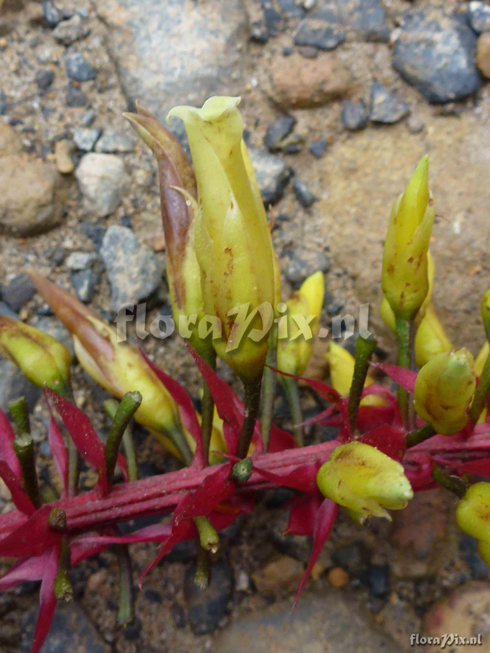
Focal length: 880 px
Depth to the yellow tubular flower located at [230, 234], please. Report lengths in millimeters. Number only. 101
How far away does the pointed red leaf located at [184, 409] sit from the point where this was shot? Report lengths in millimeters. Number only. 126
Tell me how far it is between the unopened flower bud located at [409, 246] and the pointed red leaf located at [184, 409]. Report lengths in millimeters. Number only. 39
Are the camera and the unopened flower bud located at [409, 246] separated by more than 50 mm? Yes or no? yes
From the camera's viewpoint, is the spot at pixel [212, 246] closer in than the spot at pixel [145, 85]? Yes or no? yes
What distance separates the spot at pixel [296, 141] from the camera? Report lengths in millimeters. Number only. 164
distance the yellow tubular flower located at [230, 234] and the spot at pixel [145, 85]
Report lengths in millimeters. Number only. 72
